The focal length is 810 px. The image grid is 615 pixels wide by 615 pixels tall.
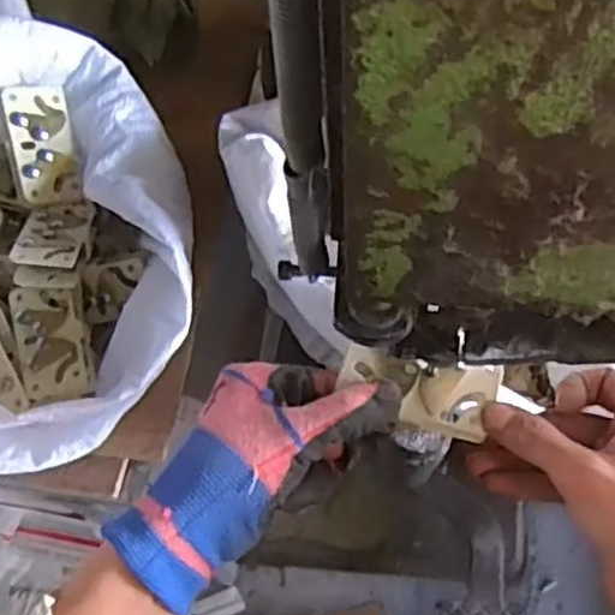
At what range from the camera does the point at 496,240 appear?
0.594 ft

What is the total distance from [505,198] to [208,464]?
0.23 m

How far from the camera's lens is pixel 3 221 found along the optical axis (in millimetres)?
596

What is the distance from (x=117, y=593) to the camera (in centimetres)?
34.8

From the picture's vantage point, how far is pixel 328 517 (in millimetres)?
1304

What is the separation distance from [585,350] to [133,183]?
1.173 feet

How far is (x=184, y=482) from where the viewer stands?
355 mm

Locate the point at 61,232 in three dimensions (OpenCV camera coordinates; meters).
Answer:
(-0.165, -0.049, 0.561)

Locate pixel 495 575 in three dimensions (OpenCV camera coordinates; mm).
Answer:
(290, 414, 1202)

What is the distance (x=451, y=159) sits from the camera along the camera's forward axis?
0.15 m

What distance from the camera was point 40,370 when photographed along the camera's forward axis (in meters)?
0.54

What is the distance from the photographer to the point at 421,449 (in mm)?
466

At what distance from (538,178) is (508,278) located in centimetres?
4.5

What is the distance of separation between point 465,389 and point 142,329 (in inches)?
9.29

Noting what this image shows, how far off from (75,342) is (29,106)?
167 mm

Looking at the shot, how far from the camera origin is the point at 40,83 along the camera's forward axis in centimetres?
58.0

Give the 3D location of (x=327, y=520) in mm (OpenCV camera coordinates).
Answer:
(34, 353, 1307)
